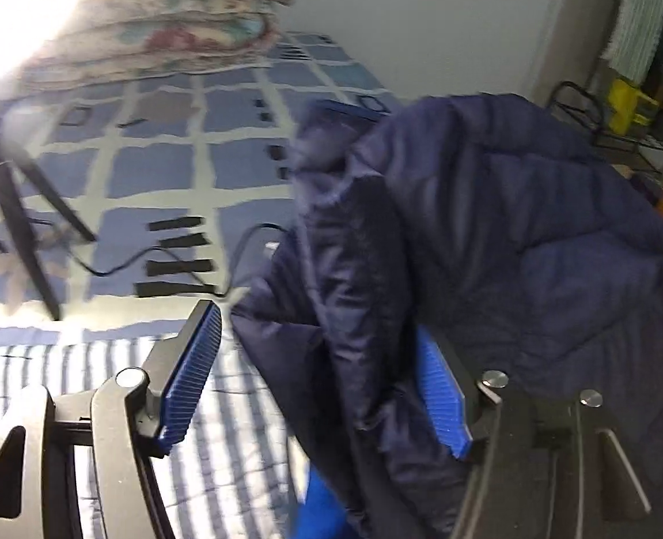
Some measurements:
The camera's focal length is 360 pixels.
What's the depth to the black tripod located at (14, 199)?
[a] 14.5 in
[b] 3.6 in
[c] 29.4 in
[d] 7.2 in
d
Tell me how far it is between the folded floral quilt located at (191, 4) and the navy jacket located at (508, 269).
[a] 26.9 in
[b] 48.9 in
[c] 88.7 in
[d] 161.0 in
a
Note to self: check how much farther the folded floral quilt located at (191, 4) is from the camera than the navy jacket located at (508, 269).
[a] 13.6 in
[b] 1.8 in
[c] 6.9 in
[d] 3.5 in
a
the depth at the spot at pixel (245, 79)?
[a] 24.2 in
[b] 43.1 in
a
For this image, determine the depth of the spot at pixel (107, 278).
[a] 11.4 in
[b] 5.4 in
a
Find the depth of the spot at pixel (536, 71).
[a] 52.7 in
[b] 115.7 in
a
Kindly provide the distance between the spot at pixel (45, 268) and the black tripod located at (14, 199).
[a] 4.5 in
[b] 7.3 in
a
